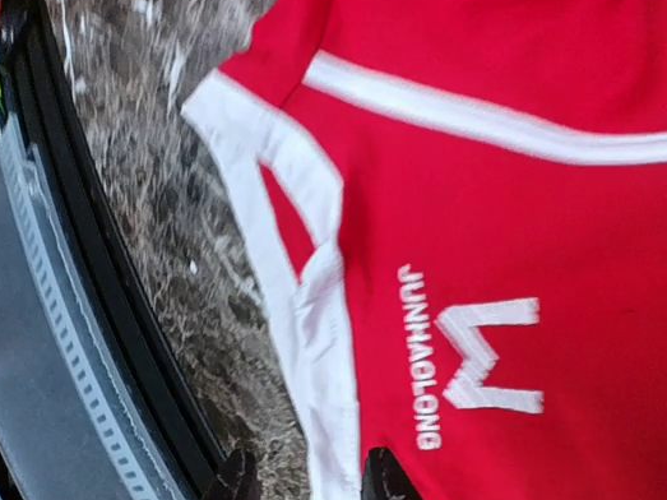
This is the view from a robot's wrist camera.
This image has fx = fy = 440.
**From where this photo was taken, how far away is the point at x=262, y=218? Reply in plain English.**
0.162 m, roughly.

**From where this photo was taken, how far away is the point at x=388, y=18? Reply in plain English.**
0.122 m, roughly.

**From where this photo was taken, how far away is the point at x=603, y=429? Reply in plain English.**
0.105 m, roughly.

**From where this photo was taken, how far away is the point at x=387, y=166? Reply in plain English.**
0.130 m, roughly.

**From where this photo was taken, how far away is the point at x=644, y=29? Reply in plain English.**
0.087 m, roughly.

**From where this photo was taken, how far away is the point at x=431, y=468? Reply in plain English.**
0.138 m, roughly.

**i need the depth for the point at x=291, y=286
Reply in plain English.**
Estimated at 0.160 m.

